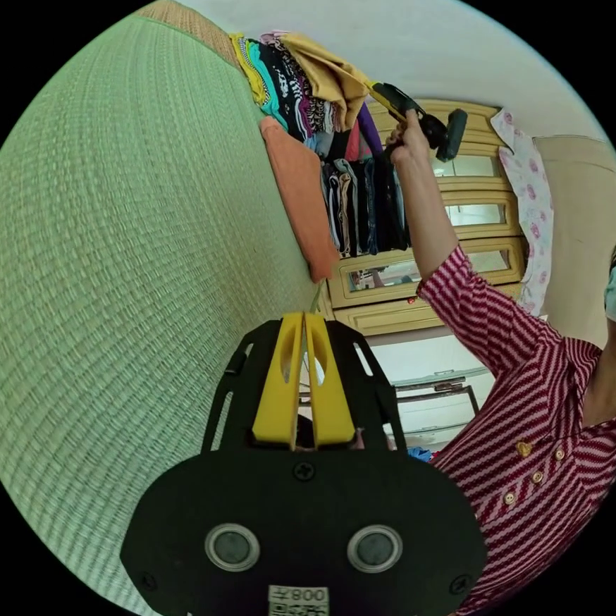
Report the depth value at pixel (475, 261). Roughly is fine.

About 1.10 m.

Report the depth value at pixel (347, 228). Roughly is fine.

About 0.77 m.

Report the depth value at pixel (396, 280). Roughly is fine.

About 1.31 m.

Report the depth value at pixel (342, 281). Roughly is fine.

About 1.37 m.

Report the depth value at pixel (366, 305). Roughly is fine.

About 1.39 m.

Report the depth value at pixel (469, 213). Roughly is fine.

About 0.99 m.

